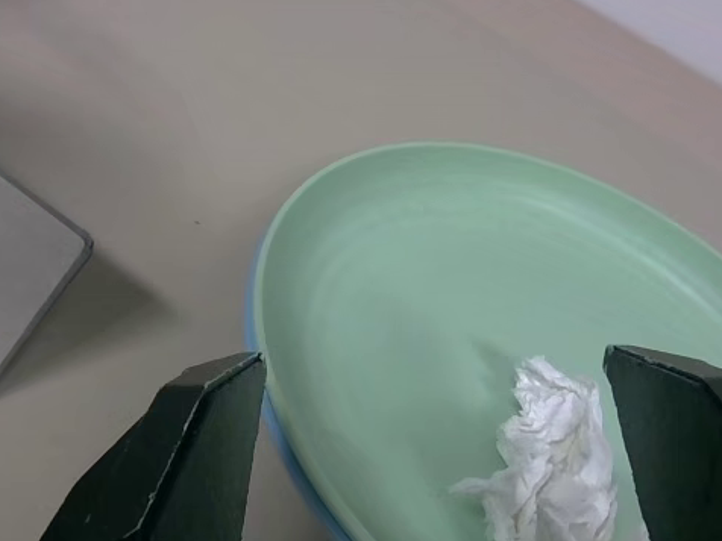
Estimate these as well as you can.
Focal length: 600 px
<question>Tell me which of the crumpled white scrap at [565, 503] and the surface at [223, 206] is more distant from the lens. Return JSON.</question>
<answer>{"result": "surface at [223, 206]"}</answer>
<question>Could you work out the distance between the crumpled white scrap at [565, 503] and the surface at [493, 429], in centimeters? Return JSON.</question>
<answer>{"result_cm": 3.0}</answer>
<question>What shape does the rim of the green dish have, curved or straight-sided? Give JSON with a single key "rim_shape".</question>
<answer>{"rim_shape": "curved"}</answer>
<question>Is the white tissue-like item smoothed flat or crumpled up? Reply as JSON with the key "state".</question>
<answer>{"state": "crumpled up"}</answer>
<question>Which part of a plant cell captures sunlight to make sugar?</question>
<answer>The chloroplast</answer>
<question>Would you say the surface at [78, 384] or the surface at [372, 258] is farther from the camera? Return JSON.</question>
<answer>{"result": "surface at [372, 258]"}</answer>
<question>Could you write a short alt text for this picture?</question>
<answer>Dark gripper fingers reach over a pale green plate holding a wad of white paper.</answer>
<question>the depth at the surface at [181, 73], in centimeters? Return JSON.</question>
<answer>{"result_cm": 24.3}</answer>
